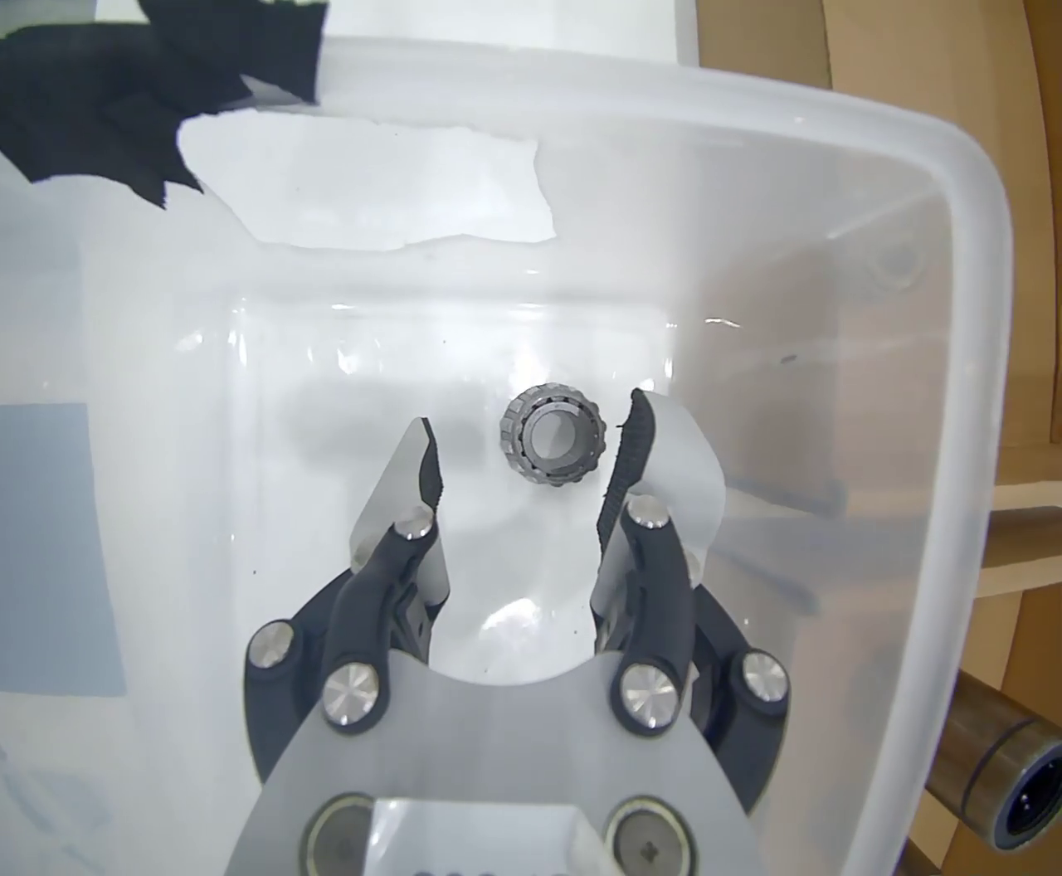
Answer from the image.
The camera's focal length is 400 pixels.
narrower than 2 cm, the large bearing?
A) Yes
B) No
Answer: B) No
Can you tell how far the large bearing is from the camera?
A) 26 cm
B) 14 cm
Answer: B) 14 cm
